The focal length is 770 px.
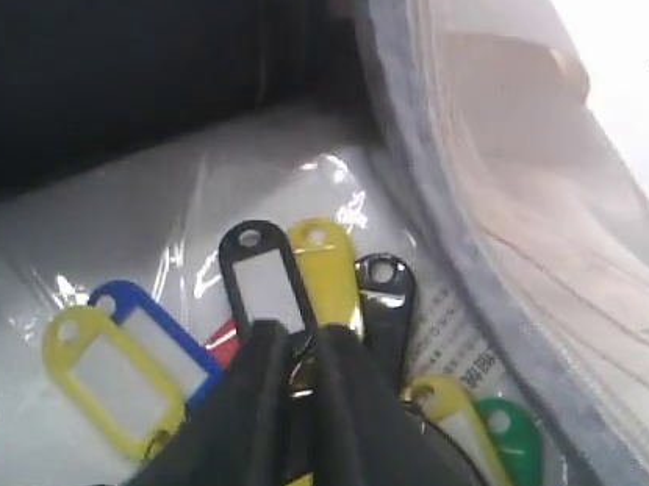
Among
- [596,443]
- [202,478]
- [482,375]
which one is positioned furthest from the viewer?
[482,375]

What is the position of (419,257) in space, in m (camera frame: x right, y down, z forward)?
(0.028, 0.004, 0.231)

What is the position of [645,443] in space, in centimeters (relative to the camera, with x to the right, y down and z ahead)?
(6.2, 3.8, 15.7)

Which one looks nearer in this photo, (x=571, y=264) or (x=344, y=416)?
(x=344, y=416)

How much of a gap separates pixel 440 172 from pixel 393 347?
0.058 m

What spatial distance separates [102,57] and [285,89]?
7.3 centimetres

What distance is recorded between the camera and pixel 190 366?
22.1 centimetres

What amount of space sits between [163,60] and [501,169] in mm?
117

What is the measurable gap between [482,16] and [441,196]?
9.5cm

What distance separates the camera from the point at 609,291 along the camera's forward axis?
0.203m

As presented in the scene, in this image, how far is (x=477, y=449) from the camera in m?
0.200

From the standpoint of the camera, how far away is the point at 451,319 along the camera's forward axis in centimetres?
21.9

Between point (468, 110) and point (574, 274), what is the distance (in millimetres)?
78

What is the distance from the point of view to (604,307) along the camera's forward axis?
0.650 feet

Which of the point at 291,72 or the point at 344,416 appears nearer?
the point at 344,416

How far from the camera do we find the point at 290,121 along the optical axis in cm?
26.4

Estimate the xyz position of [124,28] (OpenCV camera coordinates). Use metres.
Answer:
(-0.060, -0.065, 0.227)

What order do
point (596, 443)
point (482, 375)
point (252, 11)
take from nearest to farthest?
point (596, 443) < point (482, 375) < point (252, 11)

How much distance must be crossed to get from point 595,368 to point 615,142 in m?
0.254

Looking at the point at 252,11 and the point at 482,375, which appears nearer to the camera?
the point at 482,375

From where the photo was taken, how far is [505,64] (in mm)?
265

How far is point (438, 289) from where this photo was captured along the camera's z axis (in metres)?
0.225

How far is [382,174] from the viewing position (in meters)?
0.245
